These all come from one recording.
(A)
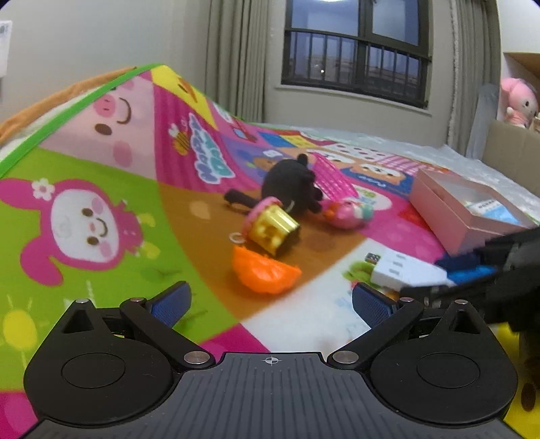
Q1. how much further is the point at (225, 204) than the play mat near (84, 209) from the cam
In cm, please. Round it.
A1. 16

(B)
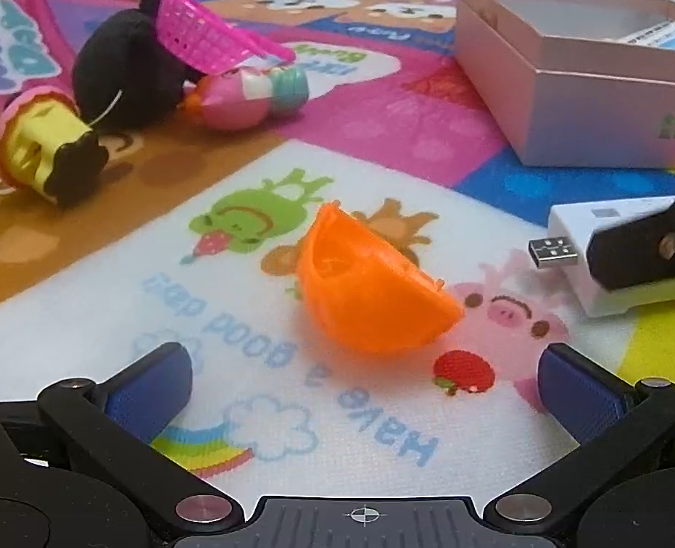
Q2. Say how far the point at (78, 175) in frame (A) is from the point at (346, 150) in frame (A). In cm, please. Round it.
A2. 74

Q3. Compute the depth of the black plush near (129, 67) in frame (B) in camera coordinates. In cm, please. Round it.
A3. 28

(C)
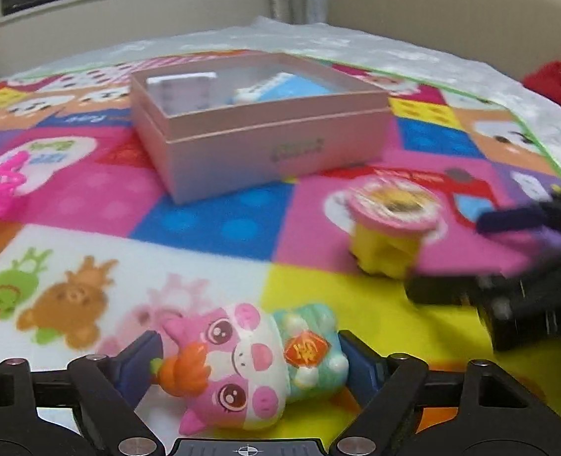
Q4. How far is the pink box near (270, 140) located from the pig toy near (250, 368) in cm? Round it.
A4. 19

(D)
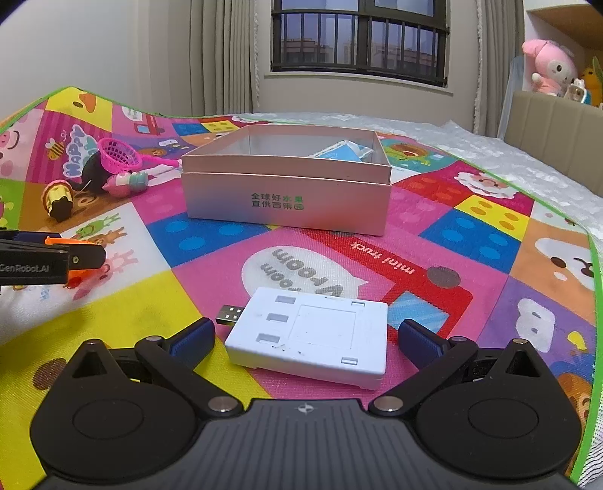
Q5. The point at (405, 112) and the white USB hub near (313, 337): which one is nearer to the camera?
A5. white USB hub near (313, 337)

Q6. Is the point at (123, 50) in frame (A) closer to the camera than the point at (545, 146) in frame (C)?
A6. No.

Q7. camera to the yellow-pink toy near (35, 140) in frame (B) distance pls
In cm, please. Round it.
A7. 22

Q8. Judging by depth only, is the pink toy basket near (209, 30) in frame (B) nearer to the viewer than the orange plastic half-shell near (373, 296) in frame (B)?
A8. No.

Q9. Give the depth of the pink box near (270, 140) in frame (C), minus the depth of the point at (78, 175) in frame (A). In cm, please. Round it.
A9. 9

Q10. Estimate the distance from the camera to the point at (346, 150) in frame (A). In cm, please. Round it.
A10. 77

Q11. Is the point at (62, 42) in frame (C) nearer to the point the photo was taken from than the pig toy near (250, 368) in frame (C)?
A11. No.

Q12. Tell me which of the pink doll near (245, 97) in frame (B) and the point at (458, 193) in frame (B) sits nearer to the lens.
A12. point at (458, 193) in frame (B)

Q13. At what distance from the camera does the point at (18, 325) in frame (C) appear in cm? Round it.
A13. 16

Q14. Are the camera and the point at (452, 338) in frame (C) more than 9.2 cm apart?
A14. Yes.

